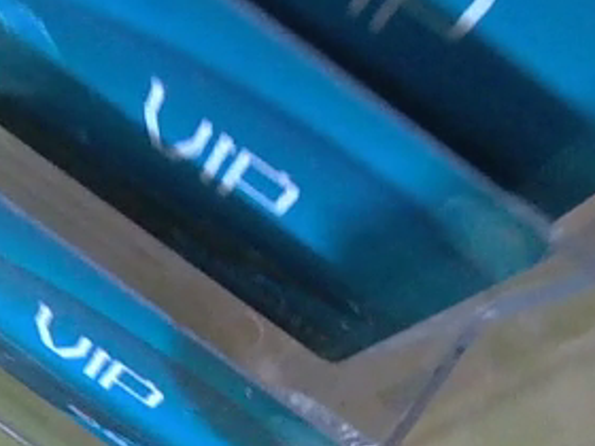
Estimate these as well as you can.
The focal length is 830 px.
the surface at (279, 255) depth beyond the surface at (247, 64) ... 0.024m
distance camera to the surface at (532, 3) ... 0.078m
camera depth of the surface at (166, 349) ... 0.100m
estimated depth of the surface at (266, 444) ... 0.105m
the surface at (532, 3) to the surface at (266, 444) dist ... 0.061m
